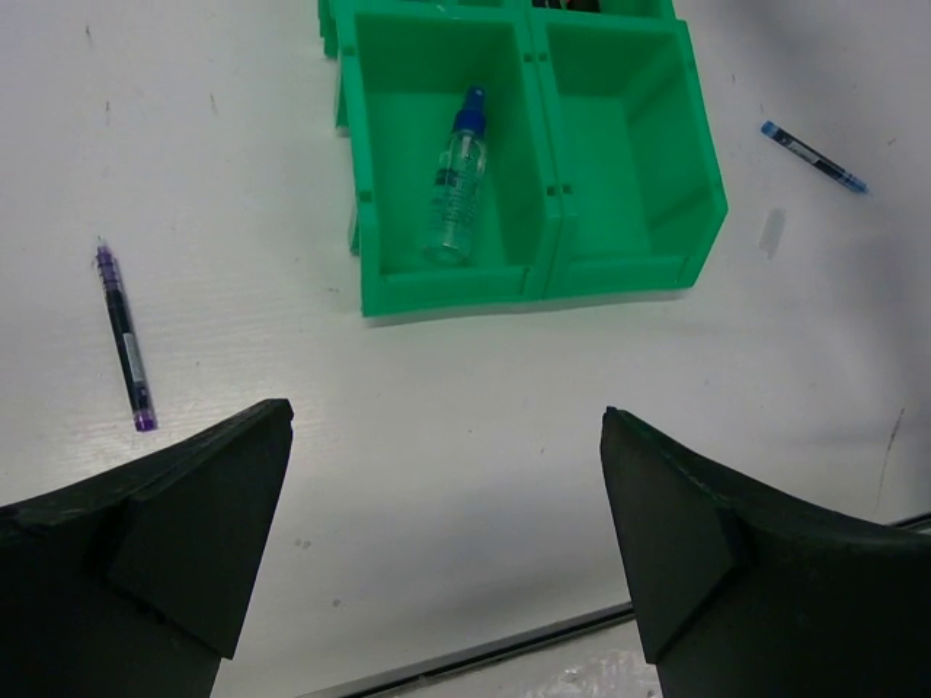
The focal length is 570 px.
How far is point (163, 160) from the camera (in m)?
0.366
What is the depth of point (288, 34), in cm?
40.7
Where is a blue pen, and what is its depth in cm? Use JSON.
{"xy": [771, 130], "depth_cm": 50.1}
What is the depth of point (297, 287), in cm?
37.1
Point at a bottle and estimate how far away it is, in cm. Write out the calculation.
Position in the image: (454, 204)
Edge pixels: (436, 172), (480, 179)
Size in the image = sqrt((480 - 436)^2 + (179 - 172)^2) = 45 px
Actual size ≈ 3.0 cm
Depth = focal length * actual size / size in the image = 570 * 3.0 / 45 = 38.0 cm
